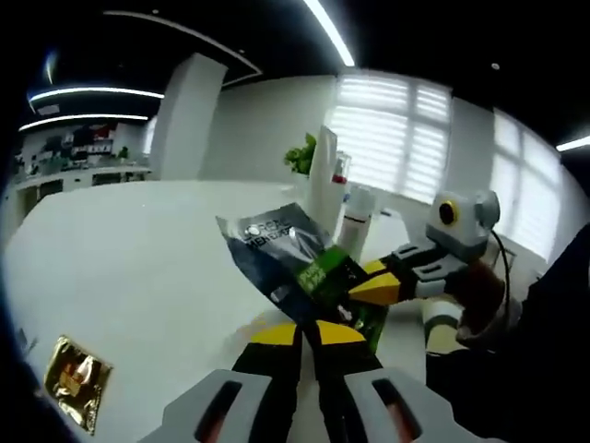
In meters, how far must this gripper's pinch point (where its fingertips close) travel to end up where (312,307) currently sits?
0.019

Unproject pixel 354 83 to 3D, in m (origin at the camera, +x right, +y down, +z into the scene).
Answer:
(0.710, -2.113, 2.090)

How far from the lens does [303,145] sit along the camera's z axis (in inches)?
100.21

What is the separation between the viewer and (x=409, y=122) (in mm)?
1926

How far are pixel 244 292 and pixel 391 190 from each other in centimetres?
239.1

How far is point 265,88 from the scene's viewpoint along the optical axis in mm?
2620

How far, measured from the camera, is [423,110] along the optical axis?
5.908 feet

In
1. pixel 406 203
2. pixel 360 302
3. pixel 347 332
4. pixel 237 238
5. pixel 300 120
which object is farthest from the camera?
pixel 300 120

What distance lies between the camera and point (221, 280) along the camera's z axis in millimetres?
195

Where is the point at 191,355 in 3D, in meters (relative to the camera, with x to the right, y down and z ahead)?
(-0.077, 0.084, 0.097)

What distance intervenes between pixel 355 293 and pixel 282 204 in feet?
1.962

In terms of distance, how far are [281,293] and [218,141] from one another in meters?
3.852

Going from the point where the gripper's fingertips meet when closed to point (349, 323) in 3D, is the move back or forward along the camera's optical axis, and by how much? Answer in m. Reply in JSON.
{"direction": "forward", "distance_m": 0.029}

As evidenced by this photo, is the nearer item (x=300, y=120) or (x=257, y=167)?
(x=300, y=120)

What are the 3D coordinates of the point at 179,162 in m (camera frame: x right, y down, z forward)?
(-1.738, -0.980, 2.184)

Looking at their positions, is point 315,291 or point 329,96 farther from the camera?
point 329,96

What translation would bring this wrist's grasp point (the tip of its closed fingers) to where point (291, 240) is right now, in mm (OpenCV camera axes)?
(-7, -45, 25)

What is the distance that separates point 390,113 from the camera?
2008 mm

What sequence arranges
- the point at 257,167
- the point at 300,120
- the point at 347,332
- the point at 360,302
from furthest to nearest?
1. the point at 257,167
2. the point at 300,120
3. the point at 360,302
4. the point at 347,332

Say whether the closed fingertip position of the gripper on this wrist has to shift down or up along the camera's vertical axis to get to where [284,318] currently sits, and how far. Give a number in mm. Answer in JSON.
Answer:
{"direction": "down", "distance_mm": 26}

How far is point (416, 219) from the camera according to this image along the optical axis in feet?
6.955

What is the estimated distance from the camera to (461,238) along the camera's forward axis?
0.500 ft

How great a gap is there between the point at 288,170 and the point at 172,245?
2.637 metres

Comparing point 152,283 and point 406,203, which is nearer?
point 152,283

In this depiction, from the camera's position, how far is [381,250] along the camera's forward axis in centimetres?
41.8

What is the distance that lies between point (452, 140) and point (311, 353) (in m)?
2.745

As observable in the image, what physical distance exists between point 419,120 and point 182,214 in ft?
8.831
